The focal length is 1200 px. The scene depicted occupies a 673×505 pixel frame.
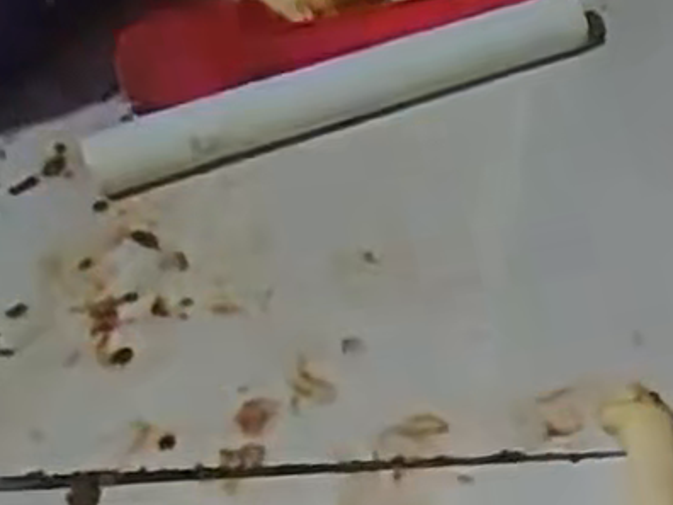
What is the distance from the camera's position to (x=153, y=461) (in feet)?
1.390

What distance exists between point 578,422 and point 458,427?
0.135 ft

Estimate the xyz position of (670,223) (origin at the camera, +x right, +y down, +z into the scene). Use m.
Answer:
(0.150, -0.013, 0.525)

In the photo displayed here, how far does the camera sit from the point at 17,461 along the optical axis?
0.439m

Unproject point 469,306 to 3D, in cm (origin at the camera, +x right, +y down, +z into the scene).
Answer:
(5.0, 2.0, 44.5)

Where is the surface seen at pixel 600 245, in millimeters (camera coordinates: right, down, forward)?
(117, -3, 522)

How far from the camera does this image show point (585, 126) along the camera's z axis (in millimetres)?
521

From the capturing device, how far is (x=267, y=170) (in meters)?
0.502

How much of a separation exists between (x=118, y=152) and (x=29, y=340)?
0.084 meters

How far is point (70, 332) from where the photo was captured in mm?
469

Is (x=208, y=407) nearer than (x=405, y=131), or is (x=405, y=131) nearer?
(x=208, y=407)

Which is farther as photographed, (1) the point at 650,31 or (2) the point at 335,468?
(1) the point at 650,31

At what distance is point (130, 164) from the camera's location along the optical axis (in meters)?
0.502

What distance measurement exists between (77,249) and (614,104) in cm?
23.5

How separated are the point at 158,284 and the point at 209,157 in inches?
2.43

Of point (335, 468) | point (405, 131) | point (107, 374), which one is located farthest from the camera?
point (405, 131)

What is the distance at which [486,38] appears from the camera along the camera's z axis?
51.4 cm

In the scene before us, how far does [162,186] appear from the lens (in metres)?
0.507

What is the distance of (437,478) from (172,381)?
0.345 ft

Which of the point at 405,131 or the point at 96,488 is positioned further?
the point at 405,131

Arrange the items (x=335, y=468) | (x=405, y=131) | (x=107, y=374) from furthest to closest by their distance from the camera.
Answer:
(x=405, y=131) → (x=107, y=374) → (x=335, y=468)

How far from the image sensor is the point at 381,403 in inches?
16.56

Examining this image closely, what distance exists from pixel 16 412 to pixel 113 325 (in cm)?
4.5
